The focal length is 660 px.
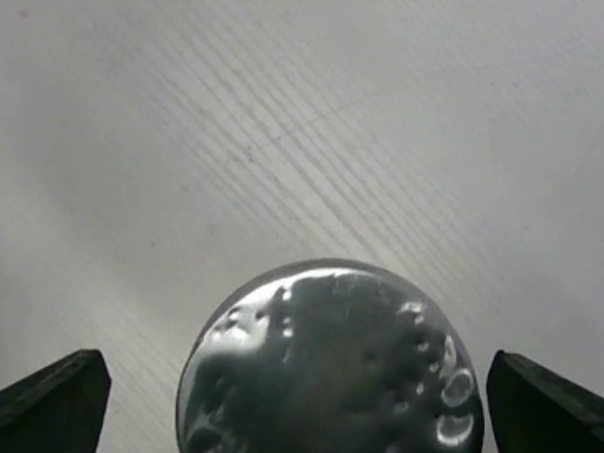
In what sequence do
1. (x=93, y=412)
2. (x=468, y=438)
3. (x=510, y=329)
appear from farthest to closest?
1. (x=510, y=329)
2. (x=93, y=412)
3. (x=468, y=438)

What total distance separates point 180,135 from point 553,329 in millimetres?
170

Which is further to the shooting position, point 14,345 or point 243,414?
point 14,345

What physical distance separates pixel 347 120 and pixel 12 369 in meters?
0.173

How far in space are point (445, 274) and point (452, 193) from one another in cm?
3.3

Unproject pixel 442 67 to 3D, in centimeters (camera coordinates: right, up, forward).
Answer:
(5.7, 6.4, 27.1)

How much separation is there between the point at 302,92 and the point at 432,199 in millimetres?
69

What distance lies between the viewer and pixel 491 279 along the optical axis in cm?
26.2

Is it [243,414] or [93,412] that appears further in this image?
[93,412]

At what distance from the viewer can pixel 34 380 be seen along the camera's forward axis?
0.396 ft

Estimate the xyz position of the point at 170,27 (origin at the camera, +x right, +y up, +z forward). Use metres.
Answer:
(-0.055, 0.082, 0.277)

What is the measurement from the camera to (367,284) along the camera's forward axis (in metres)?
0.115

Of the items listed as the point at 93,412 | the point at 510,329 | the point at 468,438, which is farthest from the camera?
the point at 510,329

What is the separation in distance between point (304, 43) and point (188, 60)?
0.159 ft

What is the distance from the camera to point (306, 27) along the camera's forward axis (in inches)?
10.80

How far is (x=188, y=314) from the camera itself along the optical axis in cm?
26.5

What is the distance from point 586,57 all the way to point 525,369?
186 mm

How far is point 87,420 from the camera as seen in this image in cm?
13.5

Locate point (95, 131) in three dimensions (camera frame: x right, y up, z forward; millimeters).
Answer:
(-86, 39, 274)

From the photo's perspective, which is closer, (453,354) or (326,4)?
(453,354)

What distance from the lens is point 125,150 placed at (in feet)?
0.894

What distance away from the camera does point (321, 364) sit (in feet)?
0.370

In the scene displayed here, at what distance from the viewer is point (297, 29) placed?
275 millimetres
